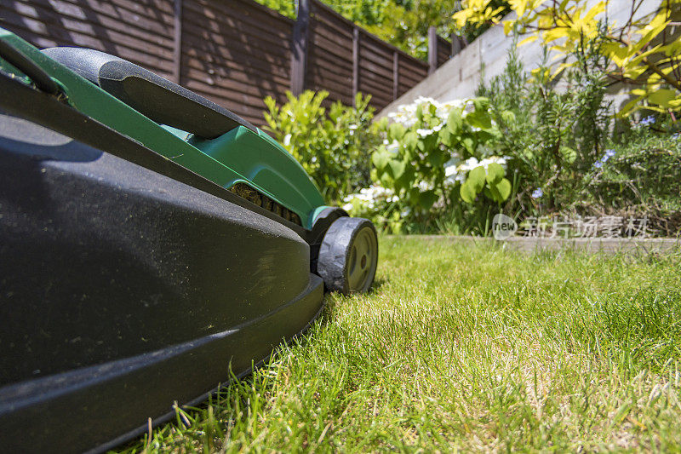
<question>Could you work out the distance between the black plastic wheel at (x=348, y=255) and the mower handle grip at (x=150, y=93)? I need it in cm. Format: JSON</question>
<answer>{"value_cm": 37.0}</answer>
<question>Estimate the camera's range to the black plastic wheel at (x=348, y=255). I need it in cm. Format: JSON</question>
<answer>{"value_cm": 74.8}</answer>
